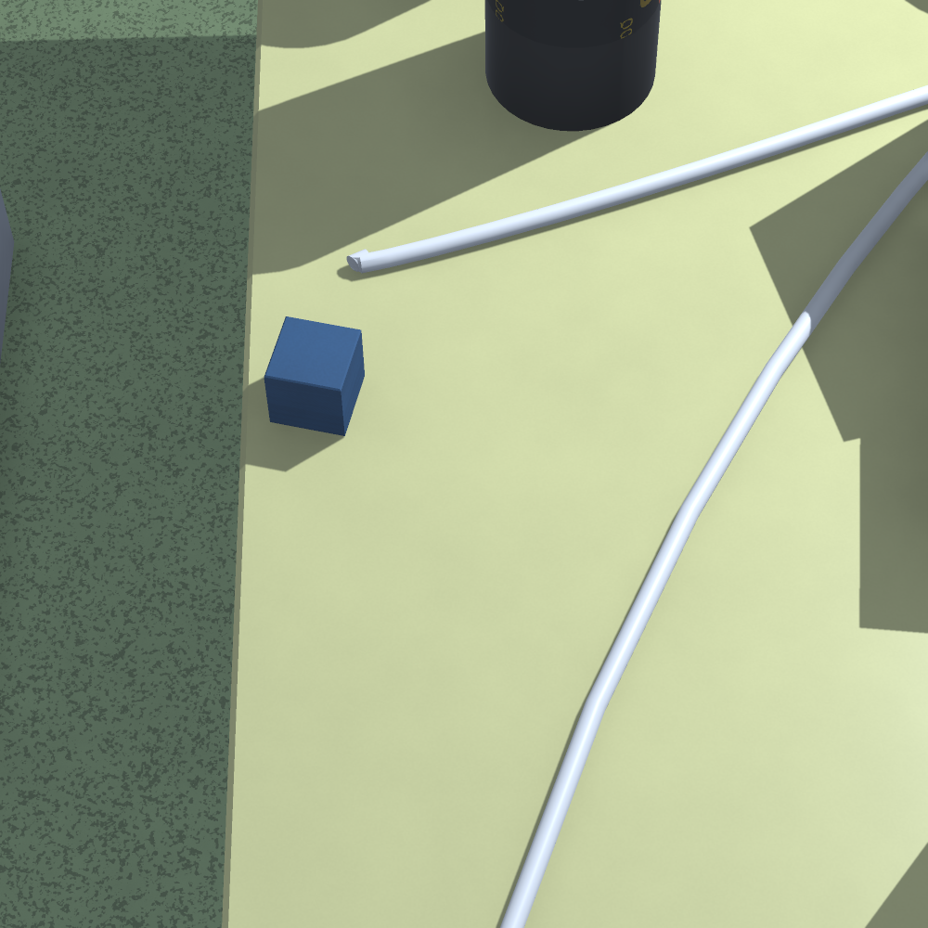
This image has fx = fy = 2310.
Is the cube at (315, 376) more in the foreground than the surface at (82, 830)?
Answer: yes
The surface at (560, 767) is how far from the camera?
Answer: 65.1 cm
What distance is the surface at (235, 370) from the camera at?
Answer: 167.7 cm
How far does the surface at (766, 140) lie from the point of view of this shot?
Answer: 78.5 cm
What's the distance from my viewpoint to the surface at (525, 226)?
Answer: 76.7 cm
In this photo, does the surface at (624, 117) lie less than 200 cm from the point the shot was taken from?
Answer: yes
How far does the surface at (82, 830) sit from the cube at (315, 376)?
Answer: 82.9 cm
